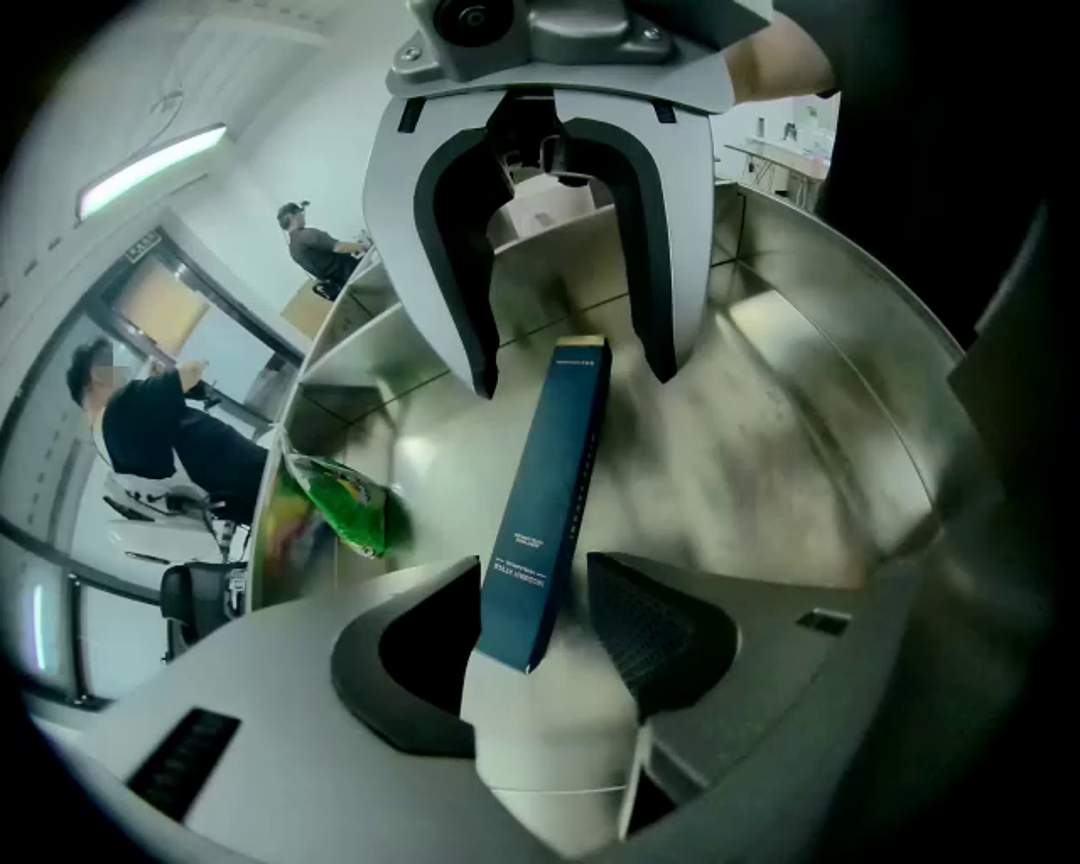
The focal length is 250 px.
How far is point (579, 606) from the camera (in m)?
0.13
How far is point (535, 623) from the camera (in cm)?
11.3
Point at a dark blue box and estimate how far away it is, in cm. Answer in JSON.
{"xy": [527, 577], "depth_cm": 12.4}
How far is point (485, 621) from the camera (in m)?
0.12
